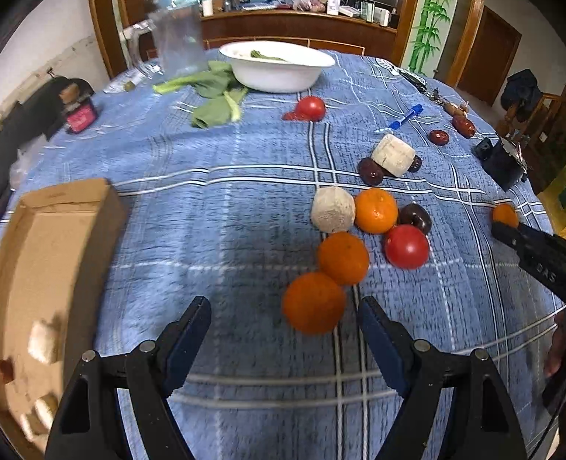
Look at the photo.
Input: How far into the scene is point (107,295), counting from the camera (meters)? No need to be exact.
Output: Maybe 0.12 m.
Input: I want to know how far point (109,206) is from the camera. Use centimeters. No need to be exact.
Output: Approximately 13 cm.
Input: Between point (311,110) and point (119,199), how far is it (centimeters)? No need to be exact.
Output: Around 20 cm, point to point.
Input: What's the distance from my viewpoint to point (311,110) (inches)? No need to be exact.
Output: It's roughly 8 in from the lens.
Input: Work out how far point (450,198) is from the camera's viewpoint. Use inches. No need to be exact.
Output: Looks like 7 in.
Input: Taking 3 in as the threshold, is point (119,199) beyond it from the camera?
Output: yes
